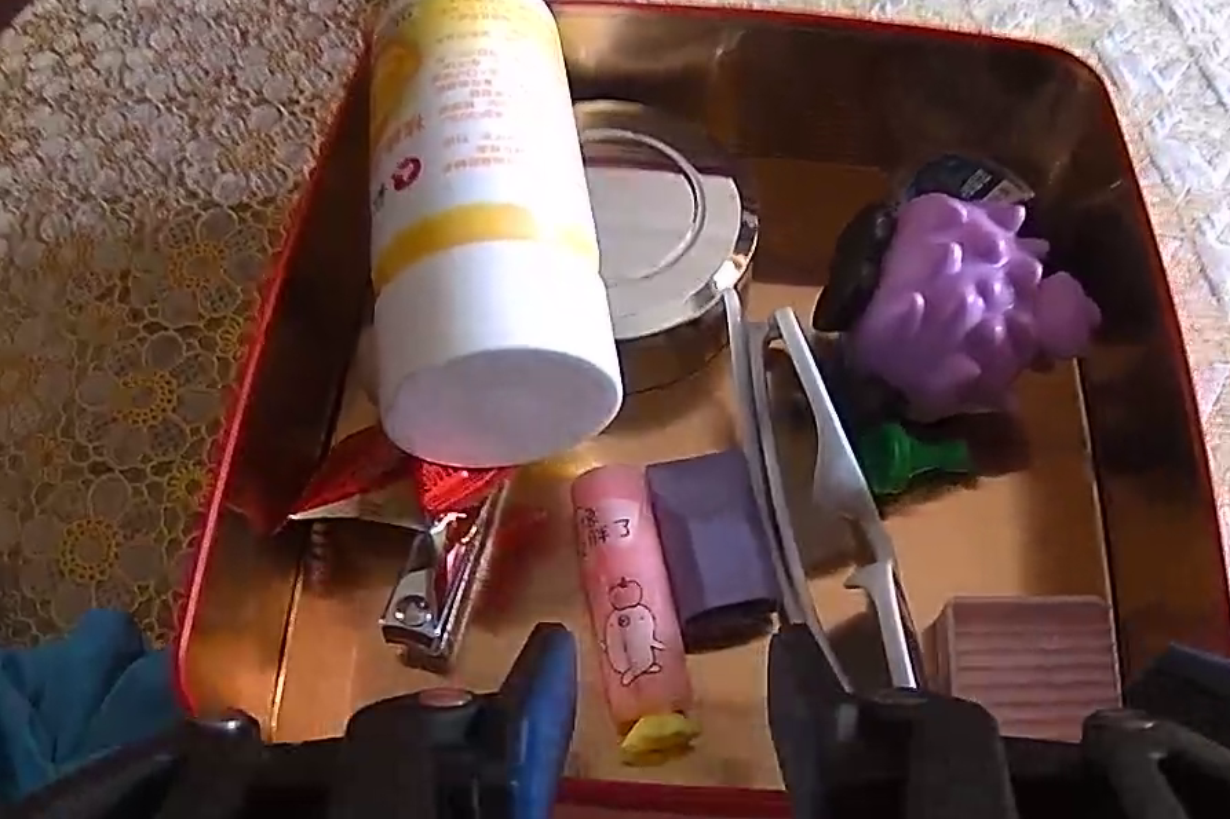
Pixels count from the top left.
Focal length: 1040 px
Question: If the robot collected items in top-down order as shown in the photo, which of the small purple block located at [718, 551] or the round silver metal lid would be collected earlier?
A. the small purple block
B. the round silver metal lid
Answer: B. the round silver metal lid

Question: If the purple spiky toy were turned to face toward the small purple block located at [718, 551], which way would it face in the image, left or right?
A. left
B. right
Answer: A. left

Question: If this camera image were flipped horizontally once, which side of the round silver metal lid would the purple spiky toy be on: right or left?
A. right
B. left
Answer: B. left

